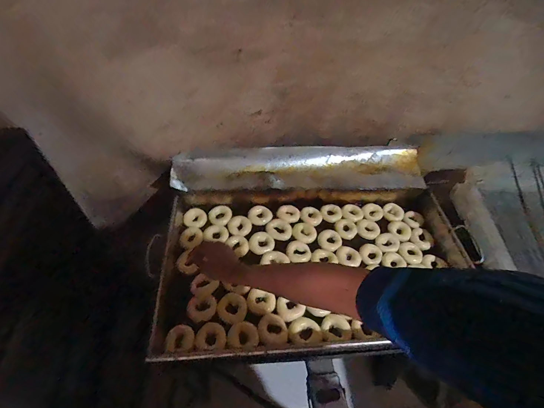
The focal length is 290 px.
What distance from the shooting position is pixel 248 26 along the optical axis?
2.153 feet

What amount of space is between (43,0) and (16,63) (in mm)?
167

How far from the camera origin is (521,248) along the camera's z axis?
3.203ft

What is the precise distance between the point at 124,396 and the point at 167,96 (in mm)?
1056

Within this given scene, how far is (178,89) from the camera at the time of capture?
75.3cm

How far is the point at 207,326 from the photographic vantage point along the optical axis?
0.72m

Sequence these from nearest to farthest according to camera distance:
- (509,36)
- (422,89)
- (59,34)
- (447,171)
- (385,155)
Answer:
1. (59,34)
2. (509,36)
3. (422,89)
4. (385,155)
5. (447,171)

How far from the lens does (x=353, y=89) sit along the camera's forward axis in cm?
84.1

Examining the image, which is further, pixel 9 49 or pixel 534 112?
pixel 534 112

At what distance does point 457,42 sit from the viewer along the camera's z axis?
71.1 centimetres

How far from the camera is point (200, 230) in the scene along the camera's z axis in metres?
0.89

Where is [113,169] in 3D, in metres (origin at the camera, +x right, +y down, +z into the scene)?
(-0.483, -0.106, 0.872)

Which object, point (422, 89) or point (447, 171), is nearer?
point (422, 89)

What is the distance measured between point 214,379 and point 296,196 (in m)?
0.85

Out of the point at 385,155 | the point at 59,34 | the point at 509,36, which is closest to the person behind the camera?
the point at 59,34

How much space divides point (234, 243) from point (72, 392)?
2.460 feet

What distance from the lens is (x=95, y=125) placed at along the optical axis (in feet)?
2.58

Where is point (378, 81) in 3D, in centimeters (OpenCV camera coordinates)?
(31.0, -35.5, 83.1)

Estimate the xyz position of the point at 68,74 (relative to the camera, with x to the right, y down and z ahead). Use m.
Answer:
(-0.491, -0.313, 0.690)

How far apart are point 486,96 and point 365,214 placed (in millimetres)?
540

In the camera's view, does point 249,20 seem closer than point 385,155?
Yes

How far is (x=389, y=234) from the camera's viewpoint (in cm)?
92.1

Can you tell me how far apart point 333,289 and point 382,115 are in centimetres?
64.7
